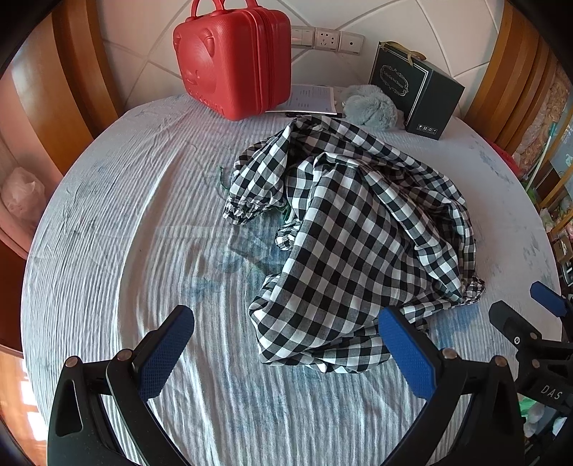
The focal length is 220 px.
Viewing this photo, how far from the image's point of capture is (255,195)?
208 mm

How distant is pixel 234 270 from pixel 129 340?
0.164 meters

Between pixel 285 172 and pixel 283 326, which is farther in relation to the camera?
pixel 285 172

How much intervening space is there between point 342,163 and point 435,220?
0.158 meters

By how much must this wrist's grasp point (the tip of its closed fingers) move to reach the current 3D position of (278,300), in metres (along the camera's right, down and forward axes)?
(-0.004, 0.003, 0.013)

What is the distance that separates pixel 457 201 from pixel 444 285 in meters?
0.120

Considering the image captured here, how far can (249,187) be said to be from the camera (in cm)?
20.6

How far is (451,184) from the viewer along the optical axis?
0.215 metres

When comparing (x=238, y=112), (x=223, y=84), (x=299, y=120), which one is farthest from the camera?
(x=238, y=112)

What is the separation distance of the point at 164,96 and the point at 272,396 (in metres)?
0.897

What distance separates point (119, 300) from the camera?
22.0cm

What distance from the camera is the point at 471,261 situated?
7.44 inches

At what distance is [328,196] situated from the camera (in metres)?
0.158

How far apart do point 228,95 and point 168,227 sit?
0.255 meters

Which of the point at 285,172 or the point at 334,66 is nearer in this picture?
the point at 285,172

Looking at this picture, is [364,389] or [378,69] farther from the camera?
[378,69]

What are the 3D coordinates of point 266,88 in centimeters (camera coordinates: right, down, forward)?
(-3.4, -27.7, 32.4)

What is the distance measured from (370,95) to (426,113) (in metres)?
0.137

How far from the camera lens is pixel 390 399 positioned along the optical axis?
183 mm

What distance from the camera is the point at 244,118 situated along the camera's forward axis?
0.371 meters

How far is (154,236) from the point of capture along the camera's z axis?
0.271m

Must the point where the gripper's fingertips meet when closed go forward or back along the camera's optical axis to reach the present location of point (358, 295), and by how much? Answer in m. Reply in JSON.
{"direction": "forward", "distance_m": 0.033}

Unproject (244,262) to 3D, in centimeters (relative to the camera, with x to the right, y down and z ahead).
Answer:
(-4.8, 2.2, 25.6)

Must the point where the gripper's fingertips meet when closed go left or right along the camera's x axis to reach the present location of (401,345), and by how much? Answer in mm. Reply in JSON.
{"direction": "right", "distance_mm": 52}

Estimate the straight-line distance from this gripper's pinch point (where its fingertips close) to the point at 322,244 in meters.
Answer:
0.049

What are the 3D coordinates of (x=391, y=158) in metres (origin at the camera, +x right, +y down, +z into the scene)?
(0.115, -0.092, 0.206)

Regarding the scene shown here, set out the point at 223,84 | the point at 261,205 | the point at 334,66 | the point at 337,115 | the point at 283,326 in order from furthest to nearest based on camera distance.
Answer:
the point at 334,66
the point at 337,115
the point at 223,84
the point at 261,205
the point at 283,326
